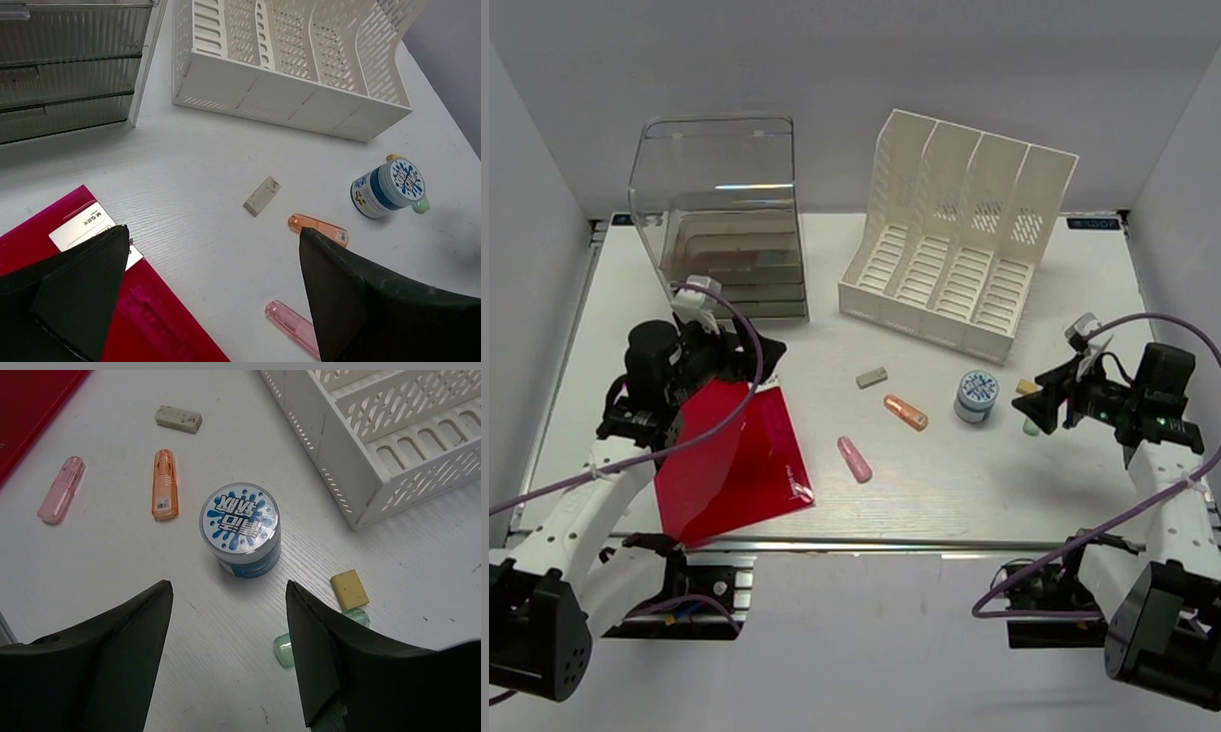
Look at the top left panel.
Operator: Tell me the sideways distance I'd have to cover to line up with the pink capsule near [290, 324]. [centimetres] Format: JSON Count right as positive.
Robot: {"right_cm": 8}
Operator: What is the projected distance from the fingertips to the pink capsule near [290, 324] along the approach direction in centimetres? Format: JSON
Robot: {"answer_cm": 3}
